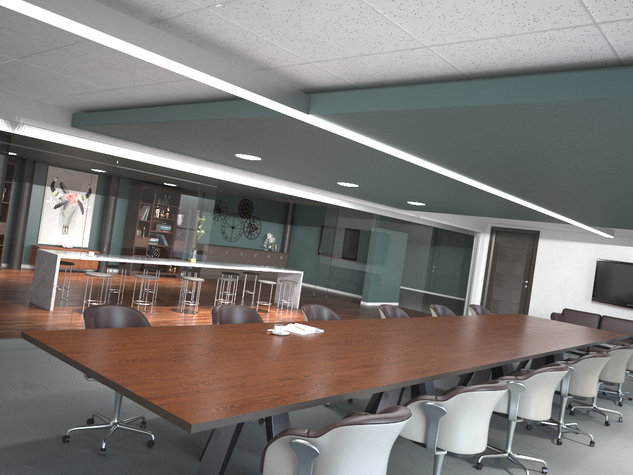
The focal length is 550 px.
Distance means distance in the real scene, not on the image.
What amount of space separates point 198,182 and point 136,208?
816mm

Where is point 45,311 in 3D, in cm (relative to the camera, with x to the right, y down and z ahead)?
(-250, 68, 505)

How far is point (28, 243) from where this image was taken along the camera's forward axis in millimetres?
4874

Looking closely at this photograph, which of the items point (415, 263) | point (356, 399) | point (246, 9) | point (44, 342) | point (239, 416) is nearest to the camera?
point (239, 416)

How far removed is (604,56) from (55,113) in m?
4.40

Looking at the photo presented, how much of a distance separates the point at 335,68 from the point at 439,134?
76 cm

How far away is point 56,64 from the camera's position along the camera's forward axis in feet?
11.1

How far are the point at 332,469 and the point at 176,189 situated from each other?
4.51 meters

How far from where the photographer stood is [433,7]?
187 centimetres

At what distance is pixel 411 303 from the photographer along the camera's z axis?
10.0 meters

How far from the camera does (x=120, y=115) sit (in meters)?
4.38

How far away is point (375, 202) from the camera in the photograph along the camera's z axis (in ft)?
28.0

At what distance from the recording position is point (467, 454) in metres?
2.78

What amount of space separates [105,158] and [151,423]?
282cm

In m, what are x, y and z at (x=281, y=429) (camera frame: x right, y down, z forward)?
(-0.18, 0.99, 2.84)

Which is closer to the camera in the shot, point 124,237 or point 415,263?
point 124,237

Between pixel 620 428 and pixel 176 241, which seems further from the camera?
pixel 176 241

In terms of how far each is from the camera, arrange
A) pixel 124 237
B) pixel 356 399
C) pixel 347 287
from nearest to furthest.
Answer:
1. pixel 356 399
2. pixel 124 237
3. pixel 347 287

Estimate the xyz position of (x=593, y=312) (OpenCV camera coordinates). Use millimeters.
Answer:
(5272, 1416, 10423)

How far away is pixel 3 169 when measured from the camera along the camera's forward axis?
466 cm

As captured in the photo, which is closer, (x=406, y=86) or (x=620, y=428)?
(x=406, y=86)

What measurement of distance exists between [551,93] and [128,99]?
310 centimetres

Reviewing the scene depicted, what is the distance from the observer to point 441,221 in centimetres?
1034
